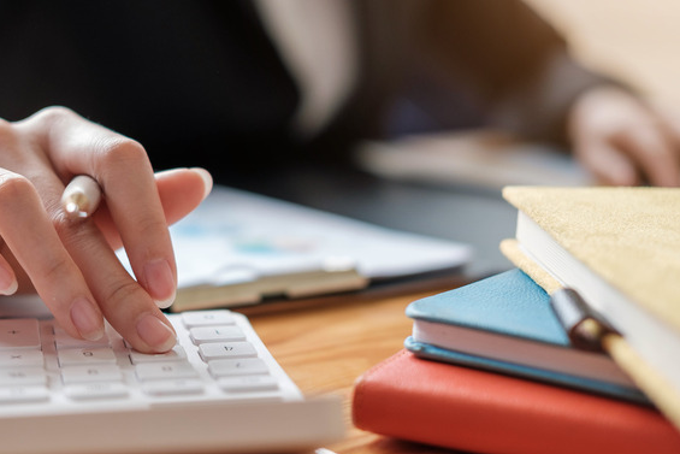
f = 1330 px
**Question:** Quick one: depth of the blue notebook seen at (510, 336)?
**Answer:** I'd estimate 0.385 m.

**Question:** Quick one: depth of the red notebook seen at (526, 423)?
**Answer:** I'd estimate 0.371 m.

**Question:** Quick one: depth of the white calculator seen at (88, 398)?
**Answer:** I'd estimate 0.371 m.

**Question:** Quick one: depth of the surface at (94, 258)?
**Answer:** I'd estimate 0.439 m.

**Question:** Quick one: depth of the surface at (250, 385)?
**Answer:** I'd estimate 0.384 m.

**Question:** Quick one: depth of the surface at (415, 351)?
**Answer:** I'd estimate 0.404 m.

